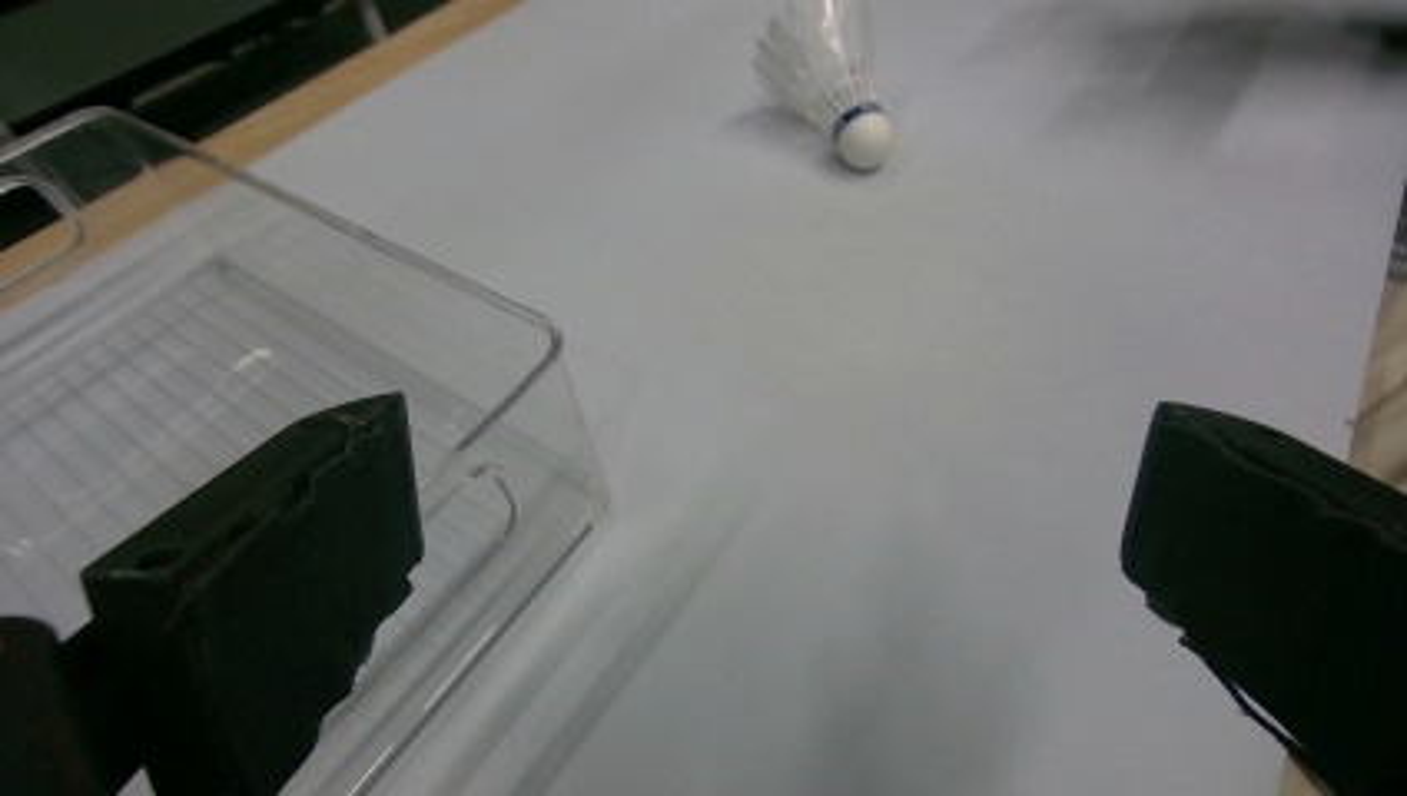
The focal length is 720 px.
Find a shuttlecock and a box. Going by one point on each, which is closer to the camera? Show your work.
Shuttlecock: pixel (831, 74), depth ≈ 33.2 cm
Box: pixel (333, 316), depth ≈ 29.1 cm
Compare the depths: 29.1 < 33.2
Closer to the camera: box
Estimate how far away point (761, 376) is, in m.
0.267
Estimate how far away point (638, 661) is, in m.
0.205
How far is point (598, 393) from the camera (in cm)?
26.8
